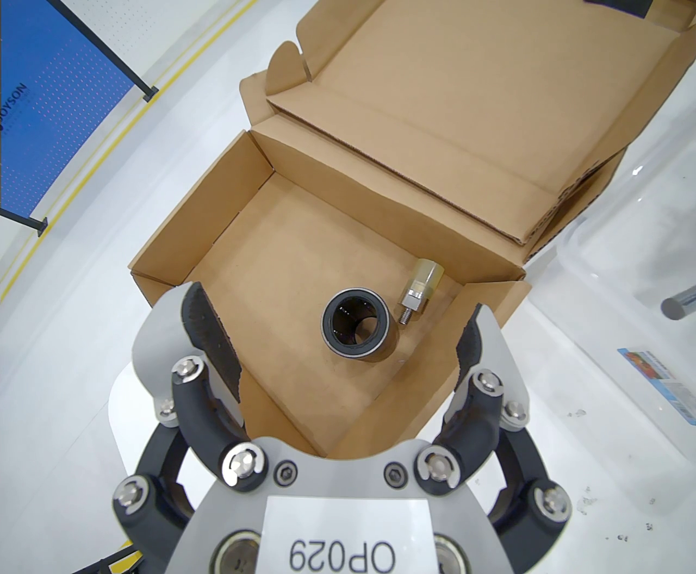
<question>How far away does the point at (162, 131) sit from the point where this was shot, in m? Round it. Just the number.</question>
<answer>1.63</answer>
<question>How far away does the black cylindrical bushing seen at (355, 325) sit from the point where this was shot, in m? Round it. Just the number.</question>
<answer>0.24</answer>
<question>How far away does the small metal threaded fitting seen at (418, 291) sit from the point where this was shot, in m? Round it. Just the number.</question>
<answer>0.22</answer>
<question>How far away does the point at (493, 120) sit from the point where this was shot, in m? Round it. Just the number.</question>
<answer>0.22</answer>
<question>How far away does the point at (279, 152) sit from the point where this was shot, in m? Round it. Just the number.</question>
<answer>0.28</answer>
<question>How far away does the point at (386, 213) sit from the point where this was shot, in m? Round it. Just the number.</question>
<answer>0.23</answer>
